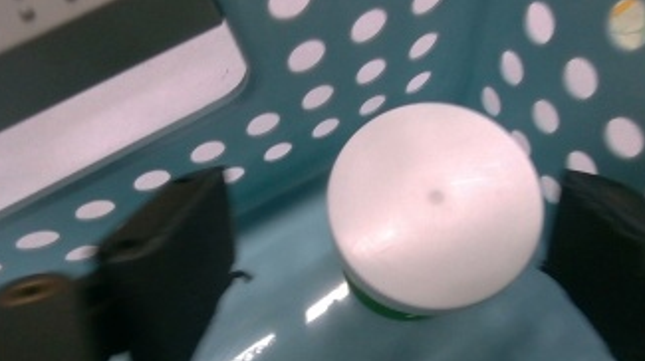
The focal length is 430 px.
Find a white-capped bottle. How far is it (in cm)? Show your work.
Position in the image: (435, 221)
Endpoints: (334, 239), (535, 172)
Apparent size = √((535 - 334)² + (239 - 172)²) = 212 px
Actual size ≈ 4.0 cm
Distance from the camera = focal length · actual size / apparent size = 430 · 4.0 / 212 = 8.1 cm
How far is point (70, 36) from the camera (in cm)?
6.2
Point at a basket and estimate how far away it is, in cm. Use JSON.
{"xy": [578, 86], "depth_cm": 9.0}
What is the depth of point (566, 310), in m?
0.129
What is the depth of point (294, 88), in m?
0.099
